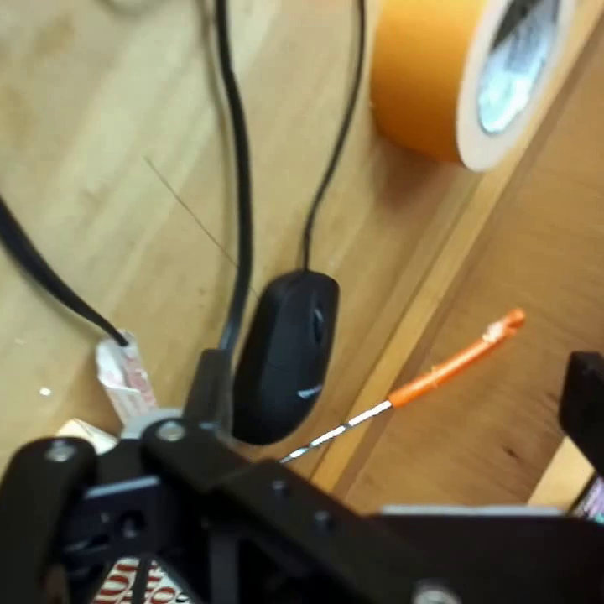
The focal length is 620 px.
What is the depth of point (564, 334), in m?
0.449
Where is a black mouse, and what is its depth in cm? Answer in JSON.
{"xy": [284, 359], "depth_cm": 31.0}
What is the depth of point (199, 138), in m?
0.229
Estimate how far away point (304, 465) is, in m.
0.449
